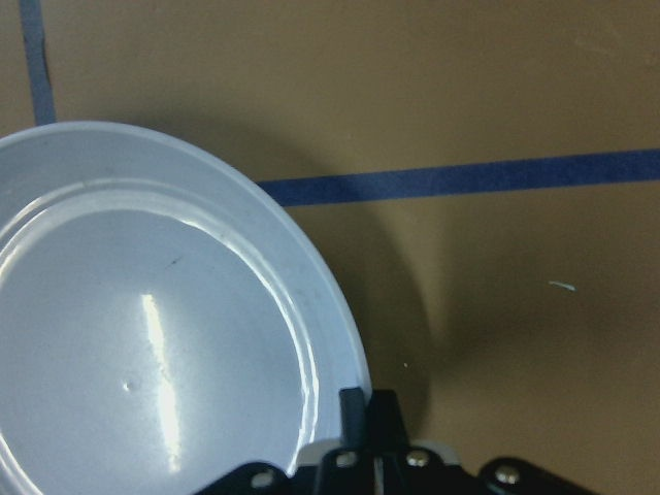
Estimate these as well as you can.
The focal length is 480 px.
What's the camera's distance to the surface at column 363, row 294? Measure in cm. 17.4 cm
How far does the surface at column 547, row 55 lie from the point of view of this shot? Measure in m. 0.152 m
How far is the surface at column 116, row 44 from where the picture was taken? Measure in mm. 182 mm
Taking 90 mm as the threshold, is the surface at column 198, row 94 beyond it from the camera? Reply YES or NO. YES
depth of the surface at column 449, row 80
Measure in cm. 15.9 cm
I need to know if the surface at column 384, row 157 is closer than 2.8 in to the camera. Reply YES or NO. NO
